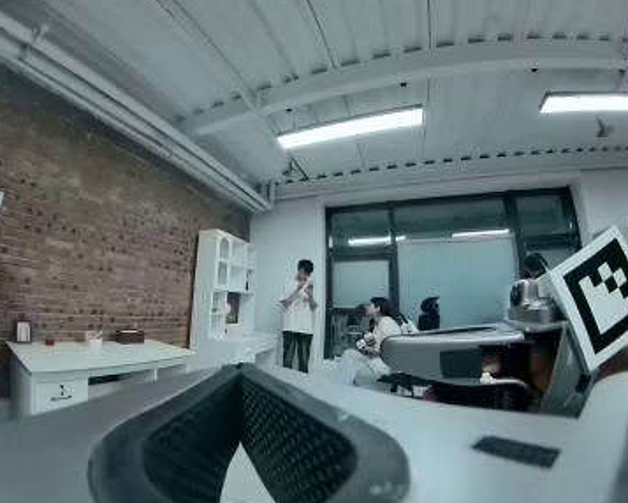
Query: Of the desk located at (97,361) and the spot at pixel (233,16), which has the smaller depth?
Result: the desk located at (97,361)
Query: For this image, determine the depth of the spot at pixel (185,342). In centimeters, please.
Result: 247.5 cm
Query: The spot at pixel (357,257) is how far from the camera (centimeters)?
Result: 375.6 cm
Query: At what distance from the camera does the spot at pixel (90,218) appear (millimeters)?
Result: 1478 mm
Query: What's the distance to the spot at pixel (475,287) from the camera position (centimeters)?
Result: 330.2 cm
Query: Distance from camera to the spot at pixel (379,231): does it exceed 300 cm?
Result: yes
